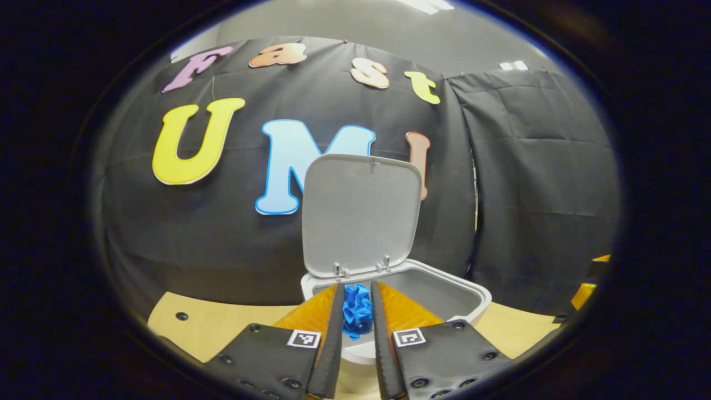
(1) Tell me the distance from the viewpoint to the crumpled paper located at (x=357, y=311). (Unit: inches)
Solution: It's roughly 4.3 in from the lens.
(2) So which is further, pixel (x=384, y=74) or pixel (x=441, y=260)?
Solution: Pixel (x=441, y=260), it's more distant.
(3) Does the camera see pixel (x=341, y=240) from a shorter distance than pixel (x=427, y=167)?
Solution: yes
(4) Can you tell how far pixel (x=388, y=300) is from the camera in inches?
Solution: I'd say 4.0 in.
(5) Where along the depth axis is pixel (x=430, y=136), counting from the camera in inches?
Solution: I'd estimate 29.5 in.
(6) The crumpled paper located at (x=357, y=311) and pixel (x=246, y=183): distance in inches?
Solution: Close to 19.1 in.
(7) Tell me the distance from the camera to pixel (x=246, y=183). (Unit: inches)
Solution: Maybe 17.5 in.
(8) Tell me how far it is between pixel (x=427, y=167) and pixel (x=441, y=260). (Unit: inches)
Solution: It's about 22.0 in.
